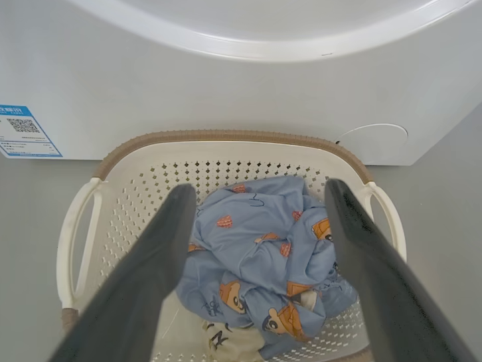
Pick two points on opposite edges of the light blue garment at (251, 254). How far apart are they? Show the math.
Actual size ≈ 17.7 cm
Endpoints: (227, 186), (287, 350)
Size in pixels = √((287 - 227)² + (350 - 186)²) = 175 px
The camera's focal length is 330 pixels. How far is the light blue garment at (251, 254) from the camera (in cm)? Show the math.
Depth = focal length · actual size / size in pixels = 330 · 17.7 / 175 = 33.4 cm
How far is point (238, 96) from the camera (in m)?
0.334
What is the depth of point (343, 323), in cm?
32.6
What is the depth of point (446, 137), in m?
0.577
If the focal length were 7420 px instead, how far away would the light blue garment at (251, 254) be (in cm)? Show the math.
Depth = focal length · actual size / size in pixels = 7420 · 17.7 / 175 = 750.5 cm
